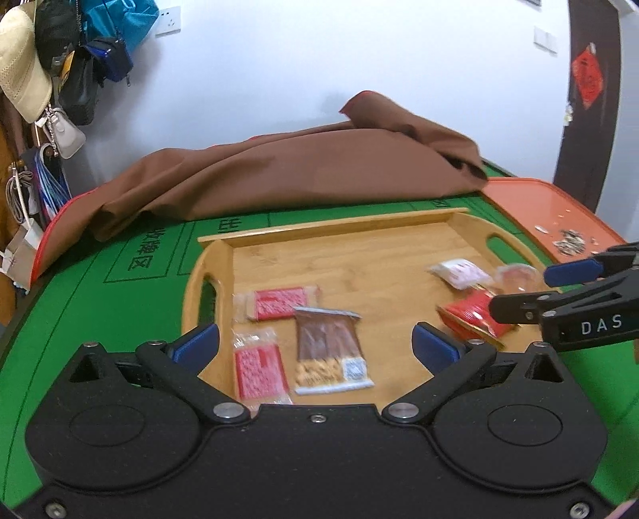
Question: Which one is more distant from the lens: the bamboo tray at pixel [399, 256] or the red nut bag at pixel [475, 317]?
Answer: bamboo tray

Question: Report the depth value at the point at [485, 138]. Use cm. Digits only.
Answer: 99.8

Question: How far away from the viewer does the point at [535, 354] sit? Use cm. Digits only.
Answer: 7.6

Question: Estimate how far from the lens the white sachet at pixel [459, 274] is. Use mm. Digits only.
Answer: 264

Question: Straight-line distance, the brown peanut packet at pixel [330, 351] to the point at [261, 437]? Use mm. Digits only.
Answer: 165

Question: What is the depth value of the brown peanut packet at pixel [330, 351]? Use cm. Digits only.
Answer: 21.1

